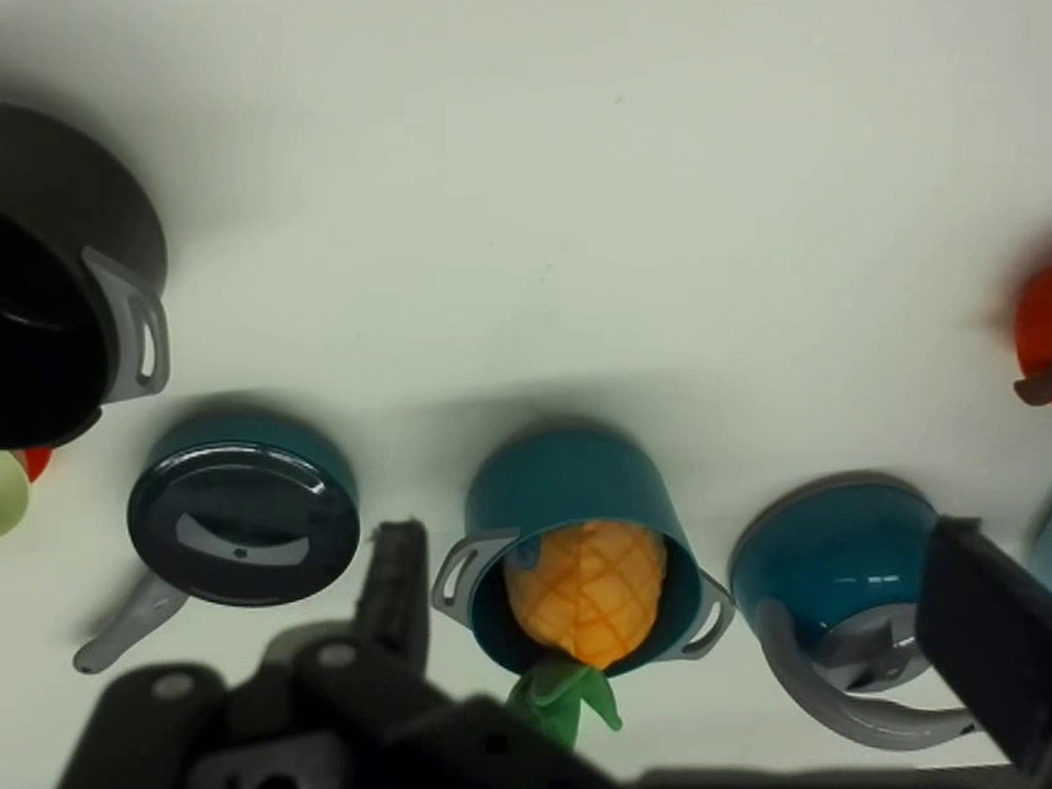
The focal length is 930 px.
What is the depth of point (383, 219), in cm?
40.7
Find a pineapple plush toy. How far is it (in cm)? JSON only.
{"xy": [584, 572], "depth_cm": 42.9}
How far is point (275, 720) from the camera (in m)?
0.112
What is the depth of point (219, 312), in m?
0.428
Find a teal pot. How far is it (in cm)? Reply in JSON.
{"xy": [827, 563], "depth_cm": 49.4}
